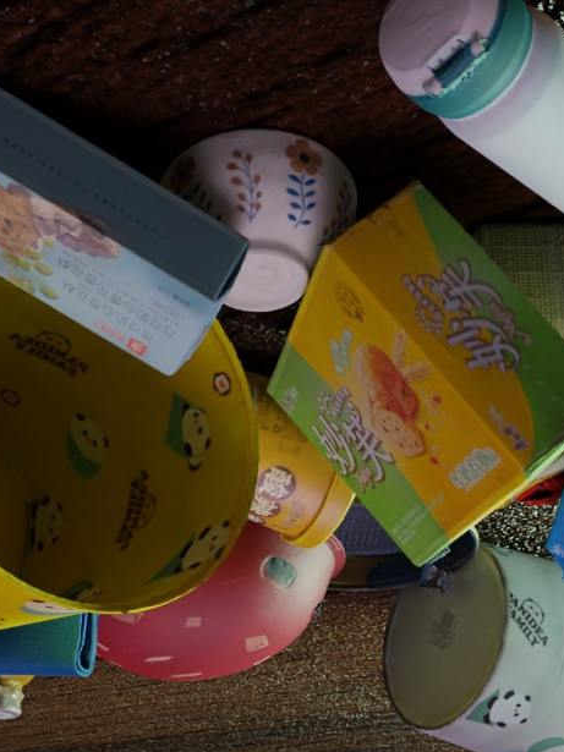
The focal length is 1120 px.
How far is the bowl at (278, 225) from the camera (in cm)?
62.7
